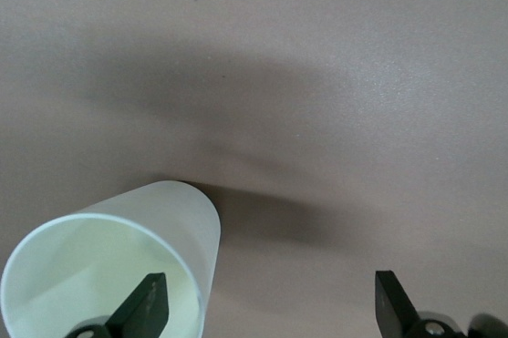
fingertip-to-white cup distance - 0.090 m
